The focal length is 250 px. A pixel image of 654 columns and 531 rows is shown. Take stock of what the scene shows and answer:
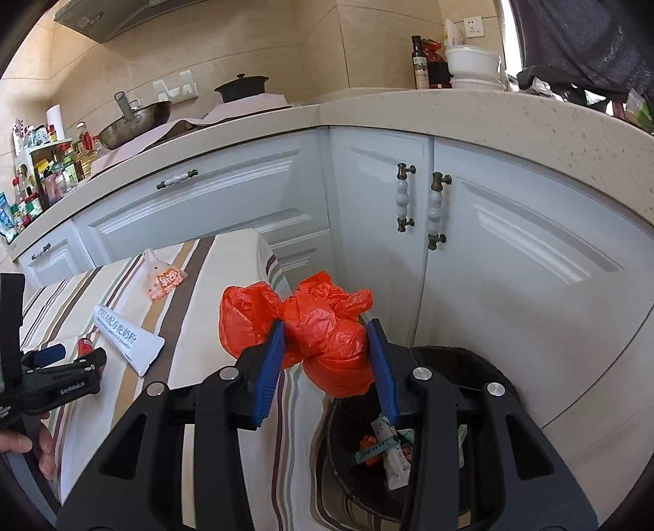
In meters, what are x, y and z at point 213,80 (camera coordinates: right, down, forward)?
(-0.507, -0.815, 0.816)

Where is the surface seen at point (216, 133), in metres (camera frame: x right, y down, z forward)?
(-0.267, -0.315, 0.511)

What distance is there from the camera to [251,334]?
120mm

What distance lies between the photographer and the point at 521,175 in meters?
0.189

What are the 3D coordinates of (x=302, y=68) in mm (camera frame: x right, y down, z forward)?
(-114, -901, 905)

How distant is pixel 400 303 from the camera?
0.558 m

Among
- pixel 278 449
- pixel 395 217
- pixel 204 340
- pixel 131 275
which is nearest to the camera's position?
pixel 278 449

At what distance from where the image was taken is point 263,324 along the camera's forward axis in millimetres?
122

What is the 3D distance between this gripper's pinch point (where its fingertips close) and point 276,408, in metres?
0.115

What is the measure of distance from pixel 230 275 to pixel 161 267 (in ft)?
0.324

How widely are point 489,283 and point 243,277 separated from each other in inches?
12.16

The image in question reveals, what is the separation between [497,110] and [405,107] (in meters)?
0.152

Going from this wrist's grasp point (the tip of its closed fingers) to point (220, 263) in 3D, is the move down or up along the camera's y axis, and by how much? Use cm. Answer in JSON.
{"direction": "up", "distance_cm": 3.7}

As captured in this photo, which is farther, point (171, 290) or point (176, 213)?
point (176, 213)

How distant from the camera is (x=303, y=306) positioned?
4.84 inches

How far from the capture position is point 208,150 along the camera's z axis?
20.64 inches

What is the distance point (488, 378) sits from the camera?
28.9 cm

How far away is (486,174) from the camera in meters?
0.236

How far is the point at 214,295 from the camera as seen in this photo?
25.0 centimetres

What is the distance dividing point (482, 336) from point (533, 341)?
98 millimetres

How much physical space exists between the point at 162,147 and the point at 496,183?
0.669 m

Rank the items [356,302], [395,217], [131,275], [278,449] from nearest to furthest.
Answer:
1. [356,302]
2. [278,449]
3. [131,275]
4. [395,217]

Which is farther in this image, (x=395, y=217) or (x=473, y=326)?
(x=395, y=217)

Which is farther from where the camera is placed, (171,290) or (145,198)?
(145,198)

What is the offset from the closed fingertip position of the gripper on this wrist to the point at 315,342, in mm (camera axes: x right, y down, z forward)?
(-6, 0, -16)

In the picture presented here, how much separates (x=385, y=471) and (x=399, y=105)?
549 mm

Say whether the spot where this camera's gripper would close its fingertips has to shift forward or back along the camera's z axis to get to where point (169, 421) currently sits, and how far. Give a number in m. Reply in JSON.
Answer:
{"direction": "back", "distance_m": 0.073}
